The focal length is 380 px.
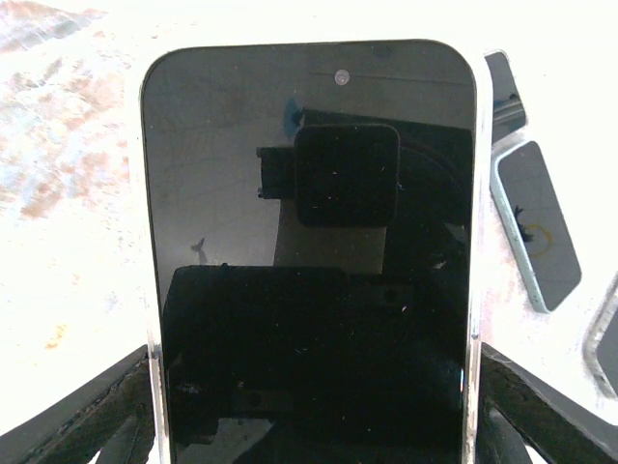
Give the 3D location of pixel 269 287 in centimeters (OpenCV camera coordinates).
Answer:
(-0.8, 1.1, 8.0)

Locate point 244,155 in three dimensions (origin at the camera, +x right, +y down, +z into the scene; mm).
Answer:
(-13, -16, 78)

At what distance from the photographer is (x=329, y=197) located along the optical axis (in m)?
0.078

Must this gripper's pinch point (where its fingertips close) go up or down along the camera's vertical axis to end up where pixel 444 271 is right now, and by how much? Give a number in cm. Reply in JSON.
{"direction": "up", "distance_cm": 2.5}

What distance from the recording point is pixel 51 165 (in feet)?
0.573

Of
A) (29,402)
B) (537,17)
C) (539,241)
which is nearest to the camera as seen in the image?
(29,402)

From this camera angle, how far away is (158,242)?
80 millimetres

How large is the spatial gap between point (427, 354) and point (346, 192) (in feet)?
0.125

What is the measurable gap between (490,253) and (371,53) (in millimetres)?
284

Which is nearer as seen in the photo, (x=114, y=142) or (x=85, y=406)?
(x=85, y=406)

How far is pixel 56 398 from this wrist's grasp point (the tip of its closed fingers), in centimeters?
14.1

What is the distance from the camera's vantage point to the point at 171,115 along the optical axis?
0.077m

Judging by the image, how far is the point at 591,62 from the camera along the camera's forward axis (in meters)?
0.427

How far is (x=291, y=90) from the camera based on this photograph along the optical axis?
0.249 ft

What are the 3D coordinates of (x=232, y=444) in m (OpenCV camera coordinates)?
(-0.016, 0.046, 0.082)

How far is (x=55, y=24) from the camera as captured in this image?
0.180m

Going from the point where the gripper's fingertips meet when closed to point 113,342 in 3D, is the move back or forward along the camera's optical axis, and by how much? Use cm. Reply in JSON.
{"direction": "forward", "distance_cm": 8.5}

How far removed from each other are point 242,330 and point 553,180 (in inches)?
15.51

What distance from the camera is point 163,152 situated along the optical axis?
0.078 m

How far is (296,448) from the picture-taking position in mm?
81

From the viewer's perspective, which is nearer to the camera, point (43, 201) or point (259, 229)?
point (259, 229)

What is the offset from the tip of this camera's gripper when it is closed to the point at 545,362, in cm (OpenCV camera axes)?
(21.4, 8.3, 24.4)

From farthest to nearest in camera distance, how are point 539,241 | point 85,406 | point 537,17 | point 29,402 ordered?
point 537,17 → point 539,241 → point 29,402 → point 85,406

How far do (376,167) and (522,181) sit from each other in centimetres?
30.6

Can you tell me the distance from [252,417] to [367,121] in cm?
6.6

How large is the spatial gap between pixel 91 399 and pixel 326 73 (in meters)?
0.075

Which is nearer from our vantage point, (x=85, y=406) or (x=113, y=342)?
(x=85, y=406)
